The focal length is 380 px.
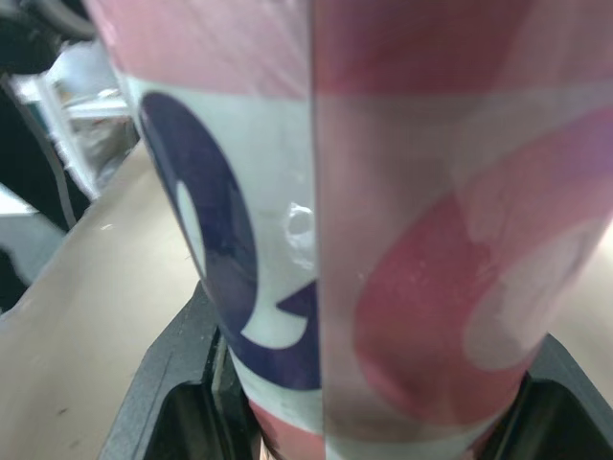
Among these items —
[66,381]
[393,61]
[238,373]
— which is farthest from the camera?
[66,381]

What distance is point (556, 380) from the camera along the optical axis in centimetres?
6.1

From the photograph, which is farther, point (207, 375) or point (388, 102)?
point (207, 375)

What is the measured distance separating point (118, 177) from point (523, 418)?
0.916 ft

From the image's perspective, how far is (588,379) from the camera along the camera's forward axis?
62mm

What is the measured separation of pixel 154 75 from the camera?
1.74 inches

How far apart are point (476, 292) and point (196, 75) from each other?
1.74 inches

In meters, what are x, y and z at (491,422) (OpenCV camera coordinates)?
(0.031, 0.032, 0.062)

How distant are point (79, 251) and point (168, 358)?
0.180 meters

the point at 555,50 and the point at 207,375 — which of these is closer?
the point at 555,50

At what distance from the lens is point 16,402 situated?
143 mm

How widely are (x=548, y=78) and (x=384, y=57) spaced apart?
0.017m

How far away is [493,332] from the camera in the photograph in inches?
2.14

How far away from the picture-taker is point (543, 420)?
62mm

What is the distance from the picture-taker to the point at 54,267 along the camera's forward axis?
19.8cm

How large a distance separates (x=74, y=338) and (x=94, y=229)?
8.0 centimetres

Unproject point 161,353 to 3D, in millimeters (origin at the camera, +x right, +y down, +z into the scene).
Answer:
(-25, 21, 64)

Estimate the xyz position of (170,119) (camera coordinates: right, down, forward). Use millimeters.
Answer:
(-17, -14, 46)

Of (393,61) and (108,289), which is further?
(108,289)

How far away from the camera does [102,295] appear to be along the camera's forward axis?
18.5 centimetres

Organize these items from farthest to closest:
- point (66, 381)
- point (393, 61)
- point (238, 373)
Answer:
point (66, 381) > point (238, 373) > point (393, 61)

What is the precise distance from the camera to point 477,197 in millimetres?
43
